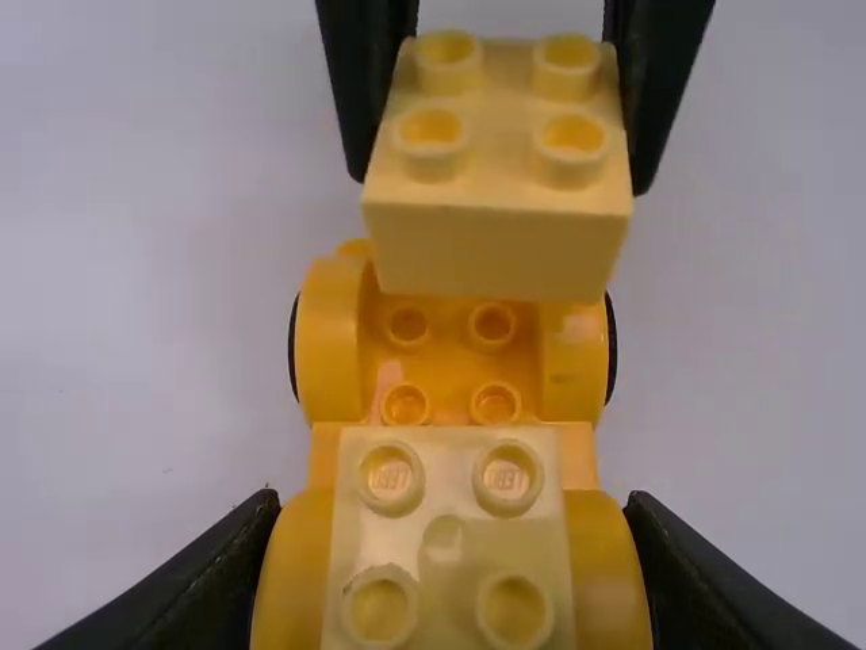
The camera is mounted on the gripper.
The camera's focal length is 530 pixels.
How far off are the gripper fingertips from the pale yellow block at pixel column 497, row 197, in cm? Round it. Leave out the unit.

6

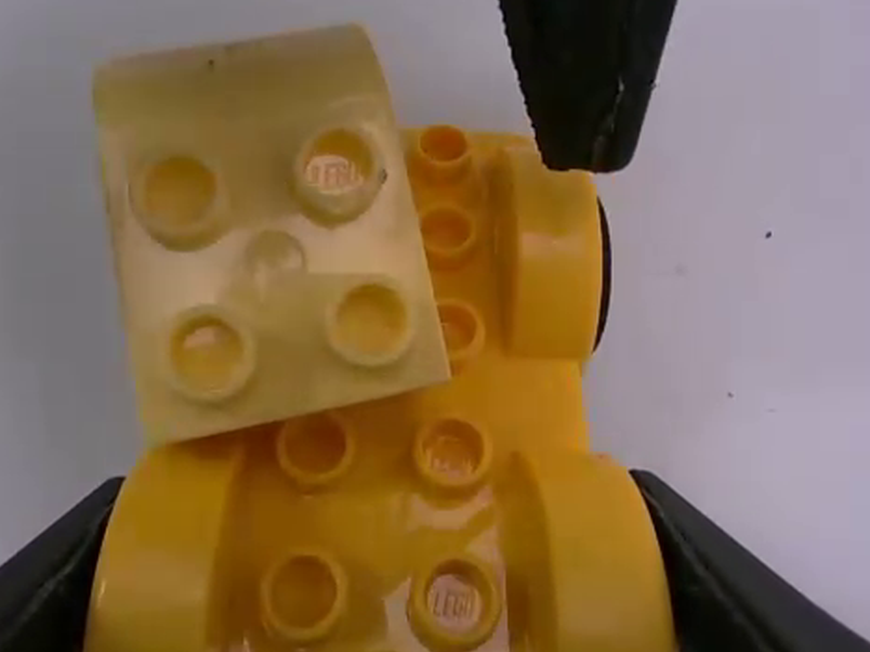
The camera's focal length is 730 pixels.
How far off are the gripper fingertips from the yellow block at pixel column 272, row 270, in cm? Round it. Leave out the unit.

4

